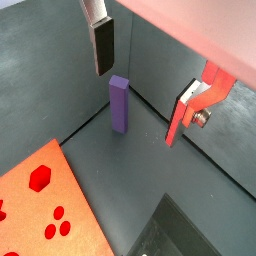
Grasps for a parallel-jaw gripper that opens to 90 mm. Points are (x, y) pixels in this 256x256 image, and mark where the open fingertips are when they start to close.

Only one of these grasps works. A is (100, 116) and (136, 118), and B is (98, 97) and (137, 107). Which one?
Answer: B

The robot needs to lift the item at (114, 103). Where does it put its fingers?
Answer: [[106, 95], [132, 100]]

